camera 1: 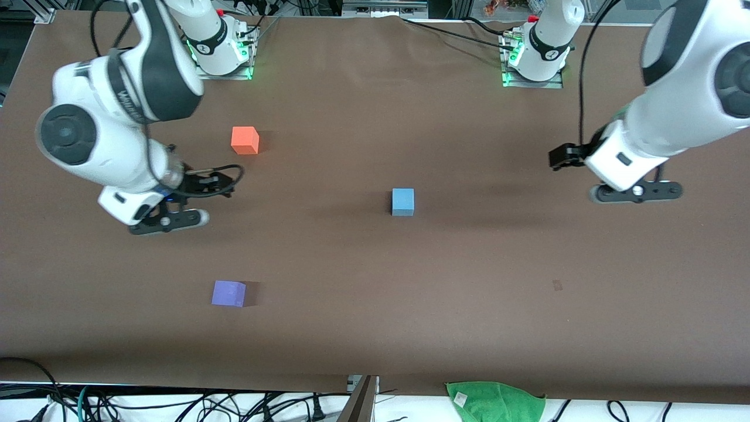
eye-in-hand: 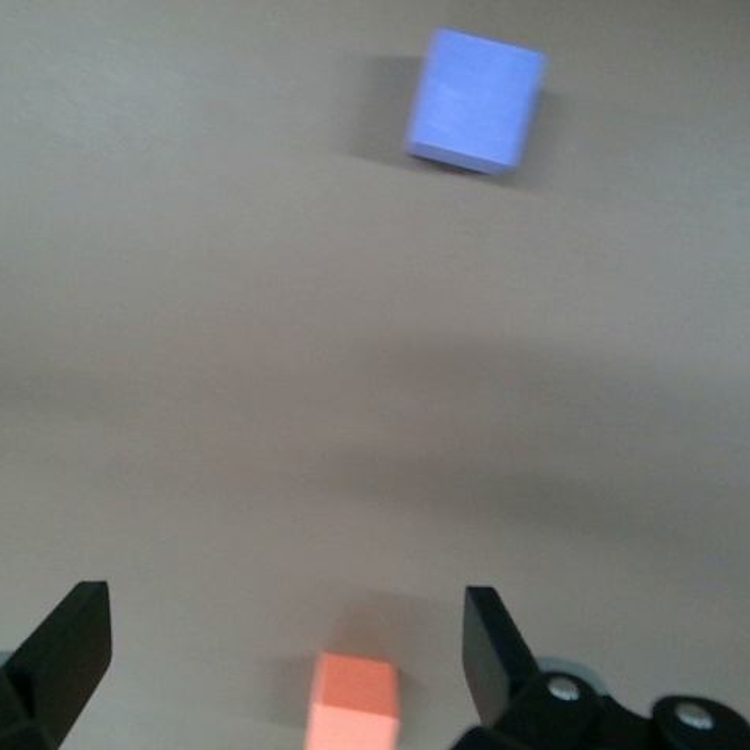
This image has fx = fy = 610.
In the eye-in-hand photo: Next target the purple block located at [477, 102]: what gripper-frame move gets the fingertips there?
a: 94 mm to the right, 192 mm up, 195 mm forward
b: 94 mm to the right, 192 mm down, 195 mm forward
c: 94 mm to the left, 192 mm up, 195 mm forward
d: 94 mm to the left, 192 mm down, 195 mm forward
a

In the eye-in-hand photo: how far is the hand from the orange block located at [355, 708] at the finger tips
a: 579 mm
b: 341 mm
b

